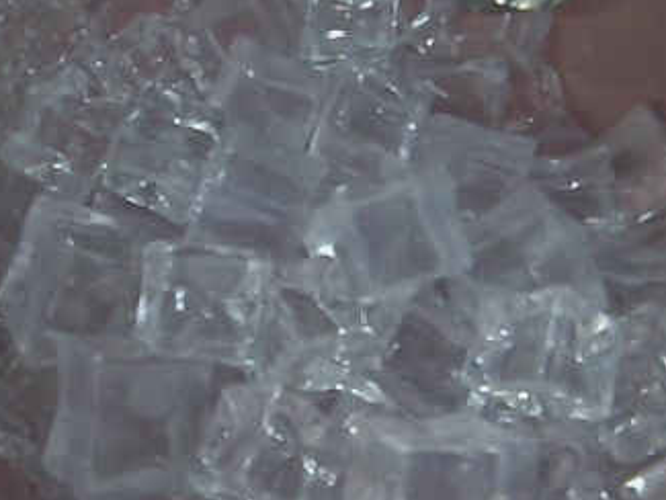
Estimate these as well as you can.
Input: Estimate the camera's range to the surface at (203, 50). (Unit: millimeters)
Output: 206
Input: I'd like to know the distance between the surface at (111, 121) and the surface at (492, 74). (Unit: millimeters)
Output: 87
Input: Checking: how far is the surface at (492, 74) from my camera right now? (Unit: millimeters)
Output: 221
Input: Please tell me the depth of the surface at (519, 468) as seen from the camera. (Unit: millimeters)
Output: 167
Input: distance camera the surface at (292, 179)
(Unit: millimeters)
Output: 191
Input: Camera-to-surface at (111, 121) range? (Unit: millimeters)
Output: 195
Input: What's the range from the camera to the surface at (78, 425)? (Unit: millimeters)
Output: 164
